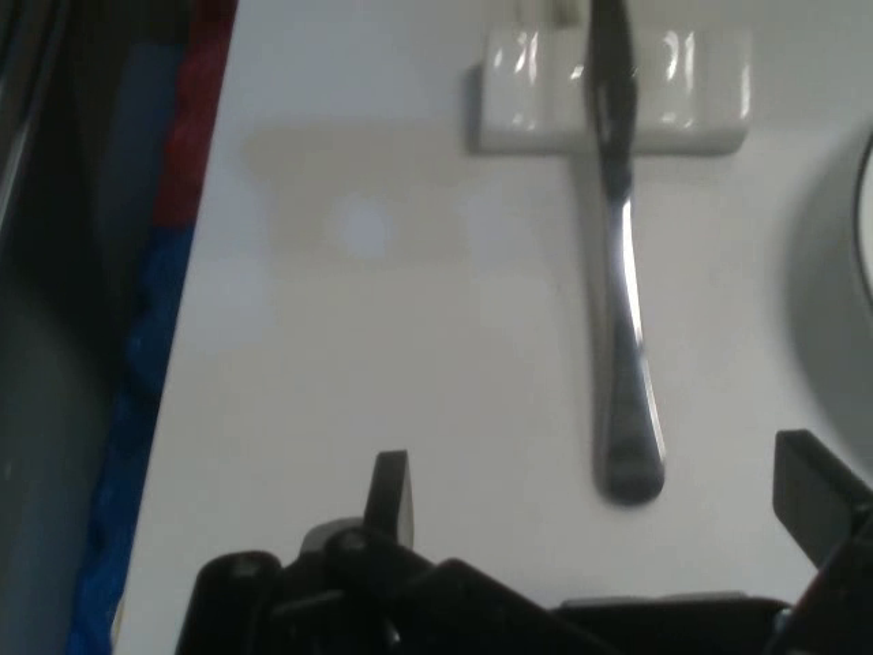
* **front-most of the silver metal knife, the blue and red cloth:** The silver metal knife
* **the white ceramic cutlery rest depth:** 316 millimetres
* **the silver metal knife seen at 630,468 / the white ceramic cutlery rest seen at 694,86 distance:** 147 millimetres
